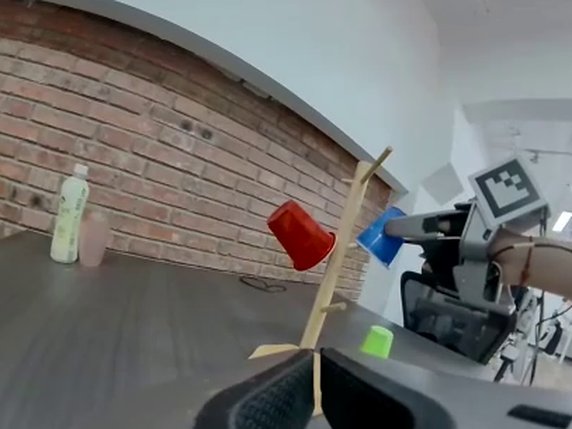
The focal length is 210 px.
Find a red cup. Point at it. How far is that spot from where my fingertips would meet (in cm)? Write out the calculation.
Where the fingertips would meet: pixel (326, 337), depth ≈ 11.0 cm
Red cup: pixel (305, 241), depth ≈ 25.9 cm
Forward = object depth - fingertip depth = 25.9 - 11.0 = 14.9 cm
Right of the fingertips ≈ -1.6 cm
Down from the fingertips ≈ -5.2 cm
Distance = sqrt(forward^2 + right^2 + down^2) = sqrt(14.9^2 + (-1.6)^2 + (-5.2)^2) = 15.9 cm
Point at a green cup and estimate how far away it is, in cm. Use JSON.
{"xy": [377, 343], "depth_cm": 37.7}
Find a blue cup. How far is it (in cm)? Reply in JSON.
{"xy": [374, 241], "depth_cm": 28.6}
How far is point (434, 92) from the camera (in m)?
1.25
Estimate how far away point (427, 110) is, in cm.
120.0
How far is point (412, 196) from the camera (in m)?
1.18
